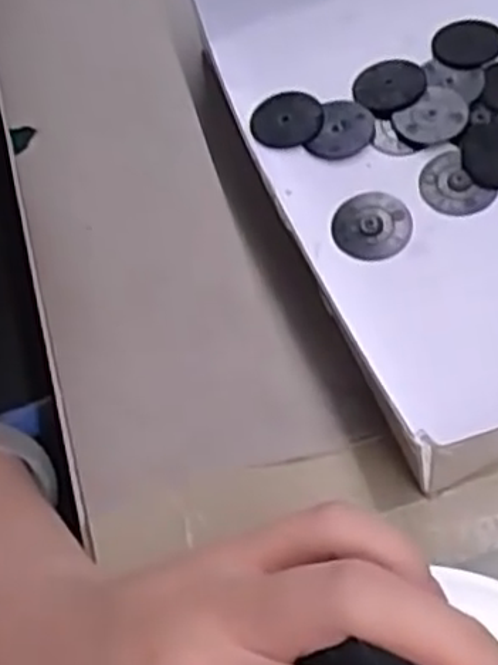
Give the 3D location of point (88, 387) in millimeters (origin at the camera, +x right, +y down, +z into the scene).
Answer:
(-52, 18, 297)

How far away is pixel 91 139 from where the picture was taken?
34.3 cm

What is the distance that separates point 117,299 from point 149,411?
0.044 m

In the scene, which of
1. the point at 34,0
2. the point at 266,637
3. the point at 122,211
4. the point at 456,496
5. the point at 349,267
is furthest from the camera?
the point at 34,0

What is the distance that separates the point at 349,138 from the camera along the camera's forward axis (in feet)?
1.047

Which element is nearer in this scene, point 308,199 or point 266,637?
point 266,637

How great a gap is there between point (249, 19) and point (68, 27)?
0.258 ft

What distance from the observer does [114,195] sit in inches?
13.03

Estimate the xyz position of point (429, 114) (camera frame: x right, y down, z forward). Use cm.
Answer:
(6.5, -7.9, 31.1)

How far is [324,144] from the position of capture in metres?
0.320

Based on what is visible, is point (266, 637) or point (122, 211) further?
point (122, 211)

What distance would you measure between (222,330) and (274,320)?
0.018m

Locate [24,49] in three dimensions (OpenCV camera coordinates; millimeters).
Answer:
(-94, -119, 374)

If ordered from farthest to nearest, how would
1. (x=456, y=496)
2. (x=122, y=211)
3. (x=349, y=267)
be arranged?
1. (x=122, y=211)
2. (x=349, y=267)
3. (x=456, y=496)

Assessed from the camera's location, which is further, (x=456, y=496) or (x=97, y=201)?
(x=97, y=201)

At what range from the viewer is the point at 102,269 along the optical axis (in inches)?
12.47

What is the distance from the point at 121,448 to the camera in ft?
0.938

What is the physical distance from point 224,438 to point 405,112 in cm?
13.4

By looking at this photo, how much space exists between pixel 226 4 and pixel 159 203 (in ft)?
0.315

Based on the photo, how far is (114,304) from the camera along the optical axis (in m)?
0.310

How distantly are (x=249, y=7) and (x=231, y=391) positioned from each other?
168 mm

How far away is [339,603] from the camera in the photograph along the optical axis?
16.0 centimetres

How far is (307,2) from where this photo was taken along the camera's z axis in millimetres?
355
